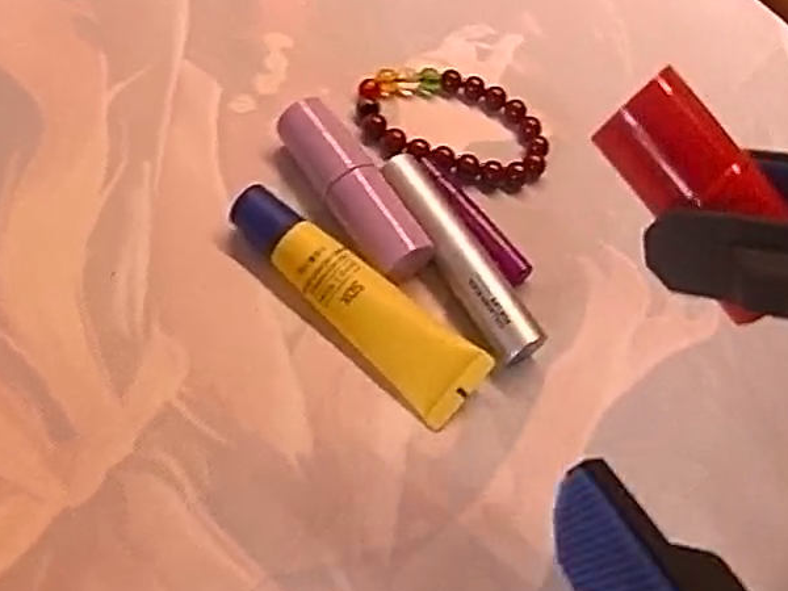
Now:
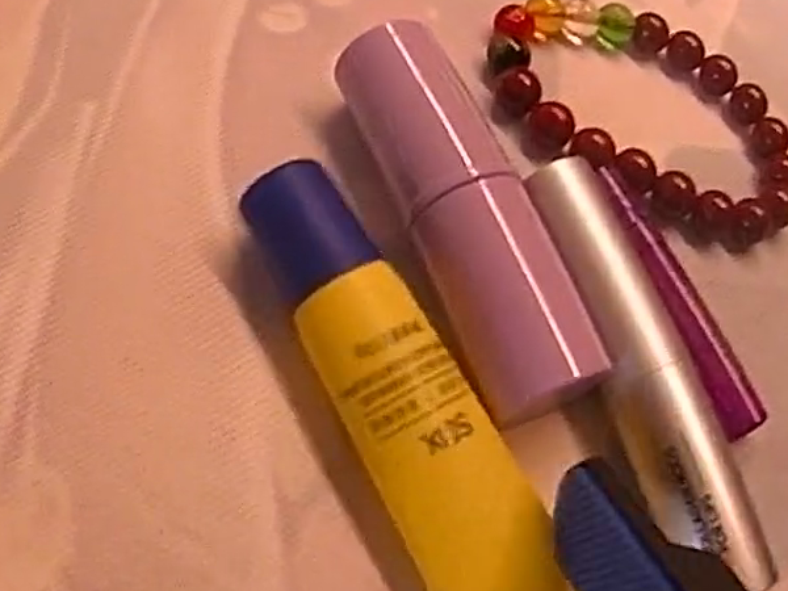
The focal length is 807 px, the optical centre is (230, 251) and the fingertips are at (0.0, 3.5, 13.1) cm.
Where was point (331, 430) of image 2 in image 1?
[301, 302]
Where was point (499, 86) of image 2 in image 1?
[364, 124]
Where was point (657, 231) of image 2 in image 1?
[458, 186]
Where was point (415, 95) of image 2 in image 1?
[318, 135]
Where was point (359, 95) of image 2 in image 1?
[289, 139]
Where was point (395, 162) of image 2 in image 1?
[313, 167]
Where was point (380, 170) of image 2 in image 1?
[305, 173]
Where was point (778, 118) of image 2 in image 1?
[534, 116]
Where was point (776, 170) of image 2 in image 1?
[533, 145]
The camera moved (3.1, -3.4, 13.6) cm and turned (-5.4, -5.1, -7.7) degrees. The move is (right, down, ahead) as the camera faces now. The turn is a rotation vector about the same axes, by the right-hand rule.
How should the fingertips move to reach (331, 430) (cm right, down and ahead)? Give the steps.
Same point in image 1: (301, 302)
Lens distortion: small
With the camera's turn undone = (301, 302) rotated by (5.4, 5.1, 7.7) degrees = (371, 240)
Shift in y = 240 - 430 = -190 px
Pixels from centre = 240 - 251 = -11 px
Depth = (focal length × move down - pixels from centre × move ahead) / shift = (807 × (-3.4) - (-11) × 13.6) / (-190) = (-2743.8 - (-149.6)) / (-190) = -2594.2 / (-190) = 13.7 cm
Right of the camera = (x - centre x) × depth / focal length = (331 - 230) × 13.7 / 807 = 1.7 cm
Down from the camera = (y - centre y) × depth / focal length = (430 - 251) × 13.7 / 807 = 3.0 cm
From the fingertips = (right, down, depth) - fingertips = (1.7, 3.0, 13.7) - (0.0, 3.5, 13.1) = (1.7, -0.5, 0.6) cm
Would closing now pinch that exact spot? maybe
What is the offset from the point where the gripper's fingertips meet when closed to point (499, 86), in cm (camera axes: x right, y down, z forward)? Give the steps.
Same point in image 1: (364, 124)
Lens distortion: too large to triangulate
Estimated depth ≈ 15.9 cm
Right of the camera ≈ 5.6 cm
Down from the camera ≈ -3.4 cm
From the fingertips = (right, down, depth) - fingertips = (5.6, -3.4, 15.9) - (0.0, 3.5, 13.1) = (5.6, -6.9, 2.8) cm
Would closing now pinch that exact spot? no
